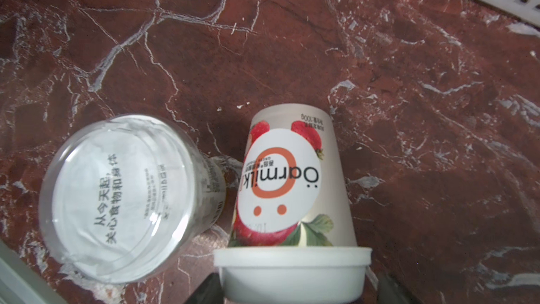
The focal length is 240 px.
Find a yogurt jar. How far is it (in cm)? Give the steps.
Pixel: (134, 192)
Edge pixels: (66, 141), (174, 251)
Size in the image = √((174 - 66)² + (251 - 141)²) = 154 px
Real size ≈ 7.3 cm
Depth = focal length × real size / size in the image = 240 × 7.3 / 154 = 11.4 cm
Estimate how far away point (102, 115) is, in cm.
18.5
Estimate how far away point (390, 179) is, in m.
0.152
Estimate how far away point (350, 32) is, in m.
0.172
